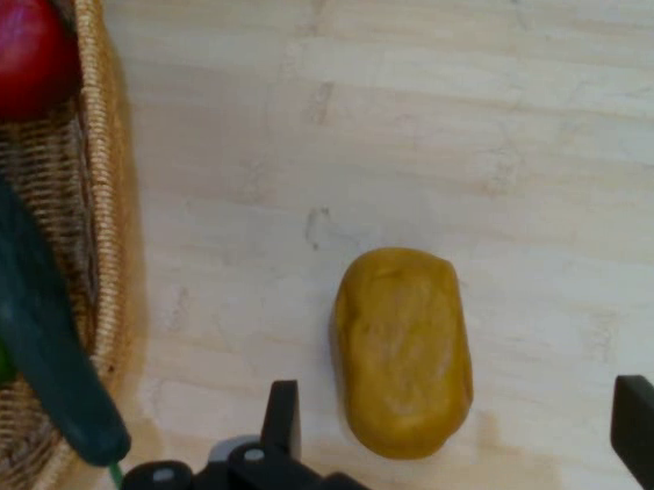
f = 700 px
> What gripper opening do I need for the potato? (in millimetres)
53 mm
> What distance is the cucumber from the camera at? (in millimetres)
298 mm
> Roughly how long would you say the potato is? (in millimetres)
89 mm
